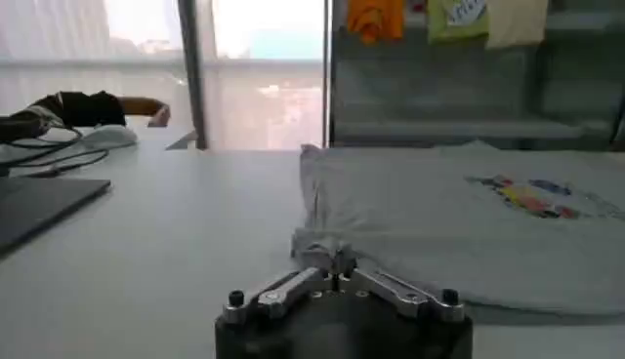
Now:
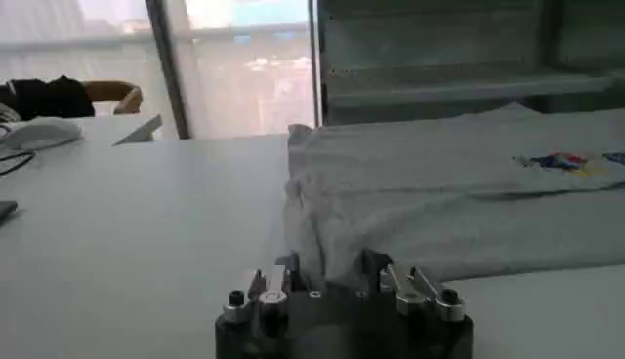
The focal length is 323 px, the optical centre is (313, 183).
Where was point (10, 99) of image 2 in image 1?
[57, 108]
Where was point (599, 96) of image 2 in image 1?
[574, 142]
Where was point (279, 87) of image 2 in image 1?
[293, 113]
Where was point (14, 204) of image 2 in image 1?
[108, 182]
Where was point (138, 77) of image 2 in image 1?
[166, 96]
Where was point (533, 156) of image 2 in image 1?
[479, 177]
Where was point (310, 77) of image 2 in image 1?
[320, 107]
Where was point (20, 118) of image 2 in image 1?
[65, 124]
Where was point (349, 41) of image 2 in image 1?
[357, 78]
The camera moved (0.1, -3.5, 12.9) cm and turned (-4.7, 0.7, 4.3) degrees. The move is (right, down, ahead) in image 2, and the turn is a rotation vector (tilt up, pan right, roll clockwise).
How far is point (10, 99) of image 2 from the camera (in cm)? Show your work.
In image 1: (57, 108)
Lens distortion: small
With the camera's turn undone = (57, 108) rotated by (4.7, -0.7, -4.3) degrees = (39, 99)
Shift in x = 39 - 10 = 29 px
Pixels from centre = 39 - 313 = -274 px
Depth = (focal length * move right - pixels from centre * move ahead) / shift = (323 * 0.1 - (-274) * 12.9) / 29 = (32.3 - (-3534.6)) / 29 = 3566.9 / 29 = 123.0 cm
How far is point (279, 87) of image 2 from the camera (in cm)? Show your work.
In image 1: (293, 113)
Lens distortion: small
With the camera's turn undone = (293, 113) rotated by (4.7, -0.7, -4.3) degrees = (282, 87)
Shift in x = 282 - 279 = 3 px, too small to triangulate
Depth by eye: about 155.5 cm
